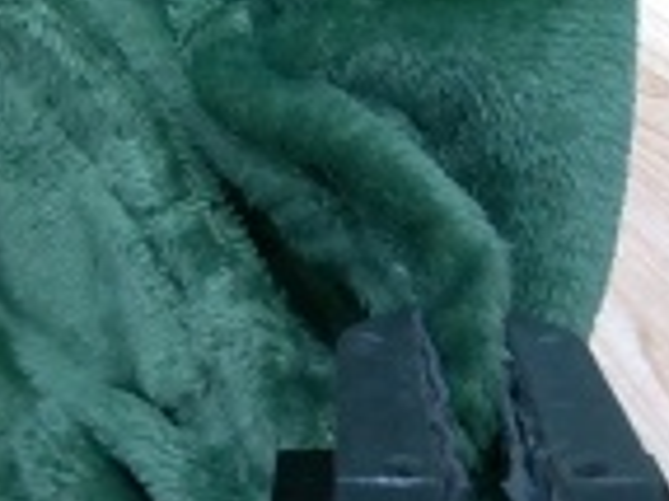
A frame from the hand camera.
Operator: ok so the fleece seen at 86,306 and the point at 493,297, which one is further away from the camera in this shot
Robot: fleece seen at 86,306
Operator: The point at 128,358 is less than 7 centimeters from camera, true? Write 1 for yes and 0 for no.
Robot: 0
Operator: Which one is deeper in the image, the point at 554,58 or the point at 657,175?
Robot: point at 657,175
Operator: Which one's further back, the point at 414,353 or the point at 559,2?
Robot: point at 559,2
